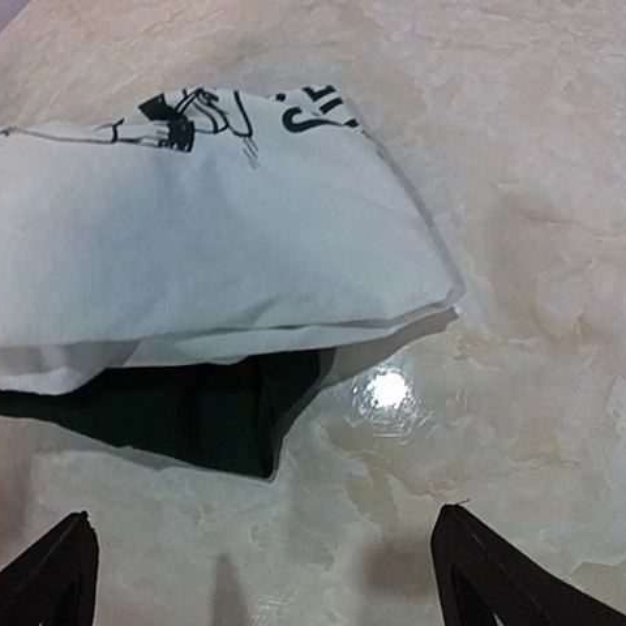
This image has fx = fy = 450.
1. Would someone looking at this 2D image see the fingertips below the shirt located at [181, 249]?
Yes.
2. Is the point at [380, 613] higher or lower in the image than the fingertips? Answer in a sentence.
The point at [380, 613] is lower in the image.
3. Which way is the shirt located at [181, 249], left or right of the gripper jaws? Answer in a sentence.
To center on the shirt located at [181, 249], the arm must translate left.
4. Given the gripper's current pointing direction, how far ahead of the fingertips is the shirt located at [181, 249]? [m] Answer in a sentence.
The axial distance from the jaws to the shirt located at [181, 249] is 0.09 metres.
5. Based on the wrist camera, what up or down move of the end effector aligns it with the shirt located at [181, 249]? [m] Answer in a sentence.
Seen from the wrist camera, the shirt located at [181, 249] sits off the gripper axis vertically, at 0.04 metres up.
